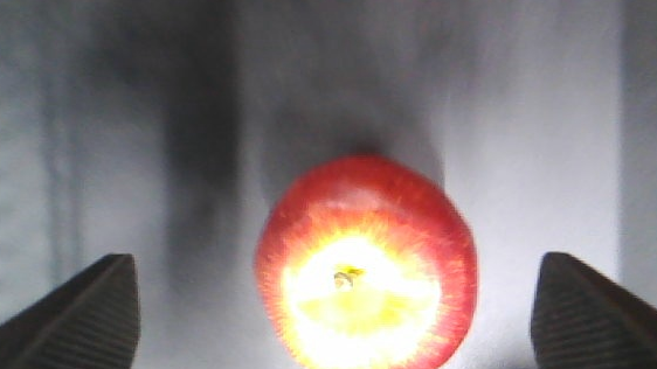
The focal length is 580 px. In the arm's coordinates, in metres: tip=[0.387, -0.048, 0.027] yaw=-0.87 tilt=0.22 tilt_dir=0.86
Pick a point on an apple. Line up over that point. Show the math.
Apple: pixel (364, 266)
Going straight down, the gripper lands at: (347, 232)
Gap right in the picture ≈ 0.005 m
Gap up in the picture ≈ -0.010 m
Picture right, in the arm's axes = (cos(yaw), sin(yaw)) = (cos(-0.87), sin(-0.87)) = (0.645, -0.764)
Picture up, in the arm's axes = (-sin(yaw), cos(yaw)) = (0.764, 0.645)
Move = gap right × picture right + gap up × picture up = 0.005 × (0.645, -0.764) + (-0.010) × (0.764, 0.645) = (-0.004, -0.010) m
Target = tip + move = (0.387, -0.048) + (-0.004, -0.010) = (0.383, -0.058) m
Distance to move = √((-0.004)² + (-0.010)²) = 0.011 m
Lined up to begin with (within 0.02 m)? 0.011 < 0.02, so yes
